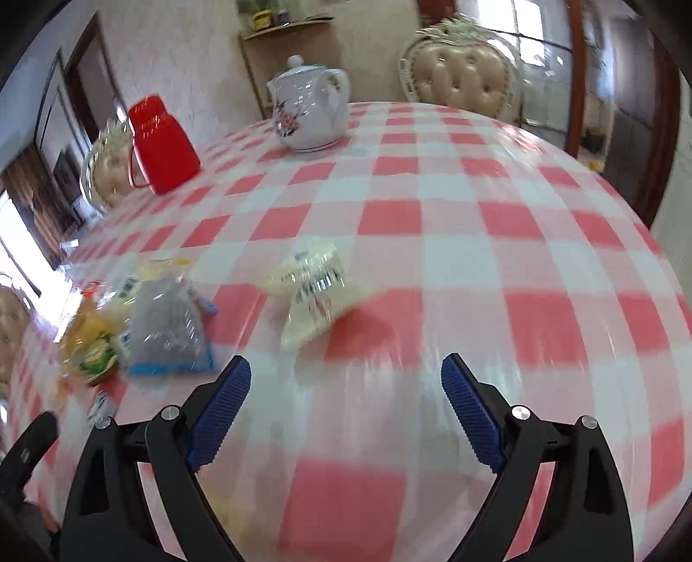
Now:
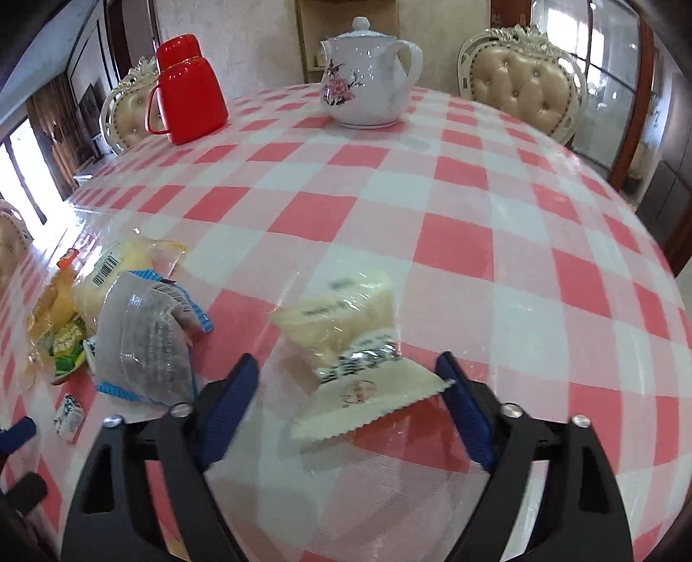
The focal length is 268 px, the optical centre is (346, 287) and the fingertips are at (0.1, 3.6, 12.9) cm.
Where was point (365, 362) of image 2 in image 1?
[322, 289]
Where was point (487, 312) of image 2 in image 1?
[419, 255]
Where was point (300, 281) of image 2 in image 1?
[276, 266]
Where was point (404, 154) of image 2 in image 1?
[348, 162]
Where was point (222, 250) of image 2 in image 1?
[216, 260]
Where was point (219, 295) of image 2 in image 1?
[219, 289]
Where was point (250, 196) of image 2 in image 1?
[232, 220]
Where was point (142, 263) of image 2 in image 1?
[156, 278]
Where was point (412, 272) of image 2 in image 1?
[357, 242]
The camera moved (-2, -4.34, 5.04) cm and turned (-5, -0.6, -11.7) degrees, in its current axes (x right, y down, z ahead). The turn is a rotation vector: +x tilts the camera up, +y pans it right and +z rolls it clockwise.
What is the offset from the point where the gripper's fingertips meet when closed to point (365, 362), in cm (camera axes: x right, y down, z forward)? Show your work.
Same point in image 1: (322, 289)
Lens distortion: small
With the camera's turn undone = (322, 289) rotated by (5, 0.6, 11.7) degrees = (327, 261)
Disparity in y = 261 - 362 = -101 px
Pixels from centre = 261 - 287 = -26 px
Depth = (focal length · move down - pixels from centre · move ahead) / disparity = (268 · (-4.34) - (-26) · 5.04) / (-101) = (-1163.12 - (-131.04)) / (-101) = -1032.08 / (-101) = 10.2 cm
Right of the camera ≈ 0.8 cm
Down from the camera ≈ 3.0 cm
Offset = (right, down, depth) - fingertips = (0.8, 3.0, 10.2) - (0.1, 3.6, 12.9) = (0.7, -0.6, -2.7) cm
If I closed now, would that point be between the fingertips? maybe
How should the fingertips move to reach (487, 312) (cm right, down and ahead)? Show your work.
Same point in image 1: (419, 255)
Lens distortion: significant, but it mostly cancels in the depth
With the camera's turn undone = (419, 255) rotated by (5, 0.6, 11.7) degrees = (430, 247)
Disparity in y = 247 - 312 = -65 px
Pixels from centre = 247 - 287 = -40 px
Depth = (focal length · move down - pixels from centre · move ahead) / disparity = (268 · (-4.34) - (-40) · 5.04) / (-65) = (-1163.12 - (-201.6)) / (-65) = -961.52 / (-65) = 14.8 cm
Right of the camera ≈ 8.7 cm
Down from the camera ≈ 1.5 cm
Offset = (right, down, depth) - fingertips = (8.7, 1.5, 14.8) - (0.1, 3.6, 12.9) = (8.6, -2.1, 1.9) cm
If I closed now, would that point be between the fingertips? no
